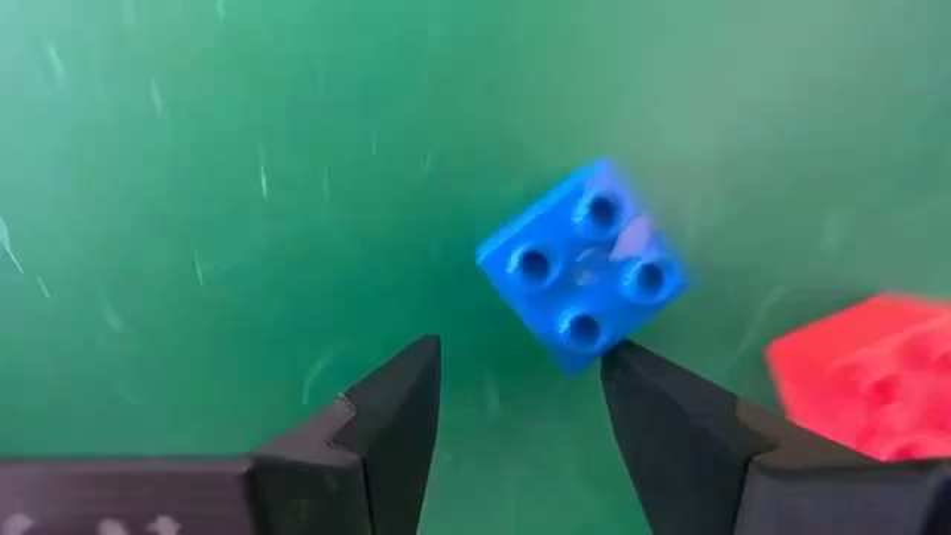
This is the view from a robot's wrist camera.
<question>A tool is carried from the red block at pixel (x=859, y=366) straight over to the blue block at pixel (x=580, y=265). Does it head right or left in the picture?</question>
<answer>left</answer>
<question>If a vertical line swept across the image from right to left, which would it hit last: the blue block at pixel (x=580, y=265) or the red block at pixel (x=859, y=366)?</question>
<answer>the blue block</answer>
